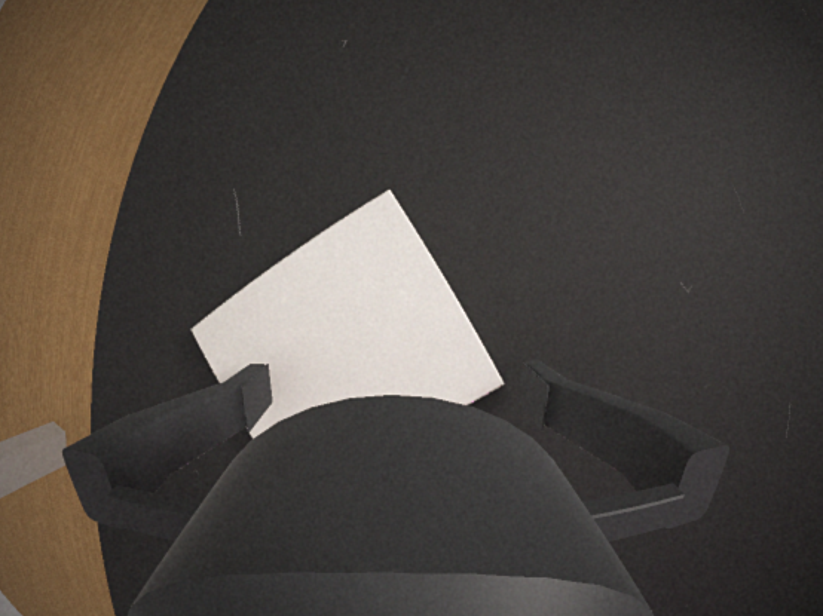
Question: left/right distance from the fingertips to the box at (351, 321)
Answer: 1.8 centimeters left

Question: How much should the end effector move right or left, up or down, and forward or back to get to the point at (291, 242)?
Answer: 5.0 centimeters left; 5.8 centimeters up; 3.3 centimeters forward

Question: Which way is the point at (562, 2) from the gripper, left or right?
Answer: Right

Question: vertical distance from gripper axis to the box at (351, 321) (tool frame)?
Answer: 2.5 centimeters up

Question: how far away is the box at (351, 321) from the camera in this shot
Answer: About 15.0 centimeters

Question: tell me up or down in the wrist image to point at the point at (562, 2)
Answer: Up

